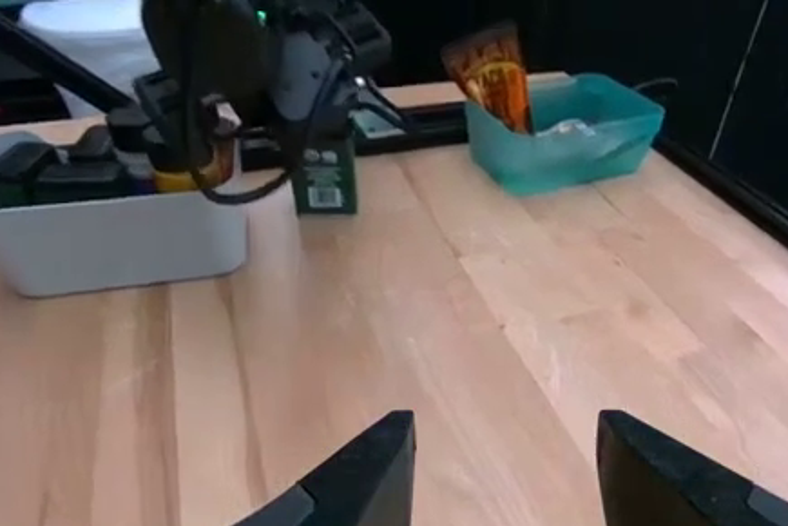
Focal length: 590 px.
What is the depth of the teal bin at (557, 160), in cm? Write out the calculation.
Real span ≈ 20.6 cm
Edges: (469, 150), (663, 111)
Span in the image = sqrt((663 - 469)^2 + (150 - 111)^2) = 198 px
Depth = focal length * real span / span in the image = 590 * 20.6 / 198 = 61.4 cm
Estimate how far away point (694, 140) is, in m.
1.544
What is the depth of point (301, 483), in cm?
7.4
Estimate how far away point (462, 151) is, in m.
0.666
